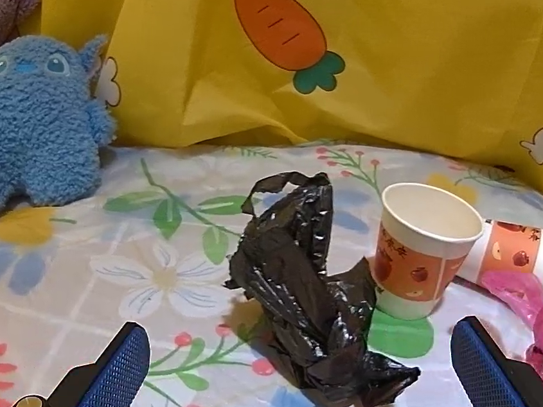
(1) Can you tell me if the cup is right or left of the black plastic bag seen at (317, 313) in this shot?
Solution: right
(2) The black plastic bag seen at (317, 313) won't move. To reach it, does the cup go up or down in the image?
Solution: down
